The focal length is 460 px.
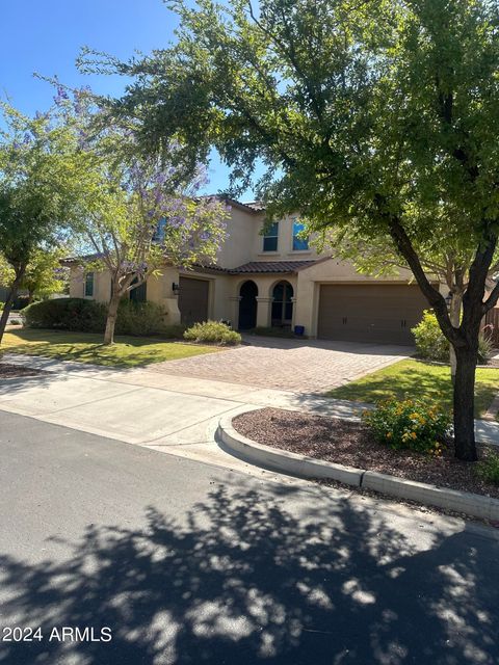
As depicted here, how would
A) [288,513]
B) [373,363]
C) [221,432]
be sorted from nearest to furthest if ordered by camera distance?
[288,513], [221,432], [373,363]

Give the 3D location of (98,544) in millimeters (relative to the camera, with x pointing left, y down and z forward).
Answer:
(1159, 1629, 3529)

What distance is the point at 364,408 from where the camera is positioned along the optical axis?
8.27 m

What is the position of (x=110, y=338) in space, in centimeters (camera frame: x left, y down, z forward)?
(494, 20, 1639)

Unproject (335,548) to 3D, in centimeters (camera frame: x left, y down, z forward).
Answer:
(-68, 171, 365)

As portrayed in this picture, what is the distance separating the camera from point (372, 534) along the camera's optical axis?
3910 millimetres

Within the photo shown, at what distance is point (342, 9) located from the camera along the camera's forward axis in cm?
526

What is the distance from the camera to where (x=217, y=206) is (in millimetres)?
16609

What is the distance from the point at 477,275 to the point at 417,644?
13.5 ft

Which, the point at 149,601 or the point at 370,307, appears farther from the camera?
the point at 370,307

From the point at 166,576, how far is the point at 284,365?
33.7ft

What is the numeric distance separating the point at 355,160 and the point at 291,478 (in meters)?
3.63

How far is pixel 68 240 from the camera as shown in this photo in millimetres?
12336

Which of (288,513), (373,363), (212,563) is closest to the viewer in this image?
(212,563)

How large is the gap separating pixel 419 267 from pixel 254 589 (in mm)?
4201

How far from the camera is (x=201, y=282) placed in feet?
78.0

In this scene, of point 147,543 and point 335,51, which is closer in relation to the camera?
point 147,543

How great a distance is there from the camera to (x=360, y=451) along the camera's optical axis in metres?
5.77

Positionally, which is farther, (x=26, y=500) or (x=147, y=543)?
(x=26, y=500)

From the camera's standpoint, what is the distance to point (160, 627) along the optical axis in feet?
8.75

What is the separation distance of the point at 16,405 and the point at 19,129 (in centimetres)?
699

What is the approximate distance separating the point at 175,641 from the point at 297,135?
5.12 meters

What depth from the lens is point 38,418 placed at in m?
7.22
